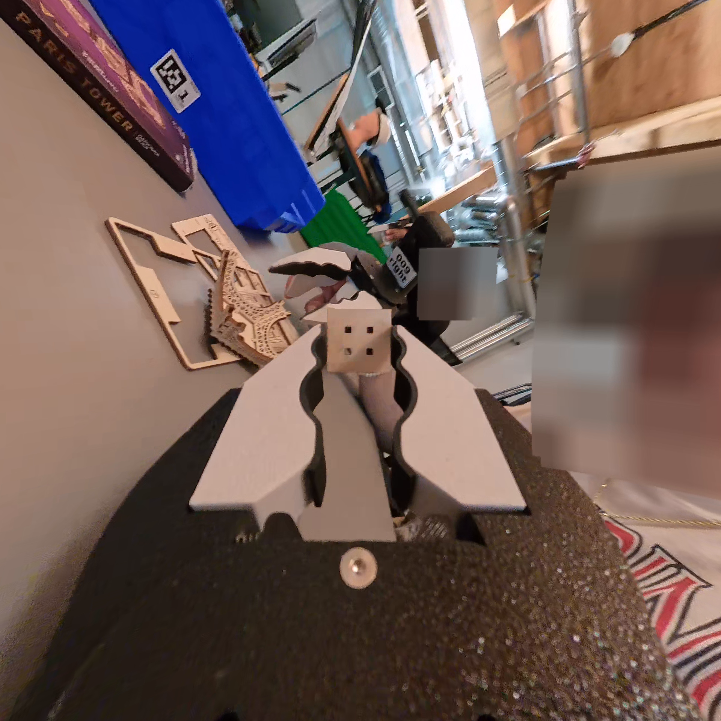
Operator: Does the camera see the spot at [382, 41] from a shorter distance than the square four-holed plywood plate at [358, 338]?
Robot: No
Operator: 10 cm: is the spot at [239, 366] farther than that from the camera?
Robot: Yes
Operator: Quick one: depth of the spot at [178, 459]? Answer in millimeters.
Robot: 73 mm
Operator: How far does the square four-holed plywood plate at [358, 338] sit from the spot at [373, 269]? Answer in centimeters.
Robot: 20.8 cm
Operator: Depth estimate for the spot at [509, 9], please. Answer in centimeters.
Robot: 275.1 cm
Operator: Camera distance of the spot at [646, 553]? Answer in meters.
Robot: 0.292 m
